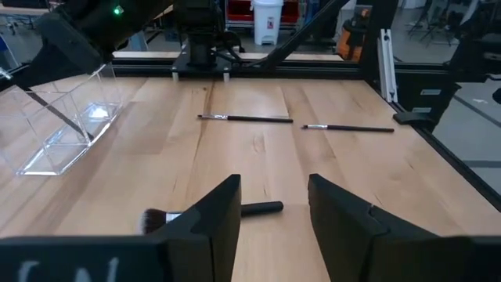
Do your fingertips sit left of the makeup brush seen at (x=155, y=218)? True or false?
false
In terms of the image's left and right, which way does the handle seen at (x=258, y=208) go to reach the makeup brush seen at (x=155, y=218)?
left
